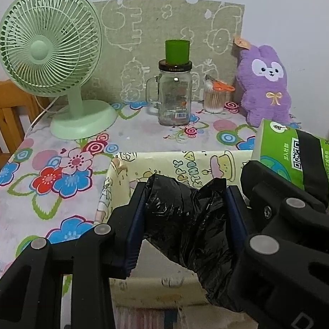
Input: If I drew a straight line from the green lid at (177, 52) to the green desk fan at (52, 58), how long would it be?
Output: 243mm
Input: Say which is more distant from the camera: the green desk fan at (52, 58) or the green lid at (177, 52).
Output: the green lid
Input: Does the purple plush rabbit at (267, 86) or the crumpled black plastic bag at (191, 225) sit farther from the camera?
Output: the purple plush rabbit
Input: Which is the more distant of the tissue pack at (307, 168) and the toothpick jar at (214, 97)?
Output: the toothpick jar
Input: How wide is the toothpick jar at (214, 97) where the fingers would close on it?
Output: 67mm
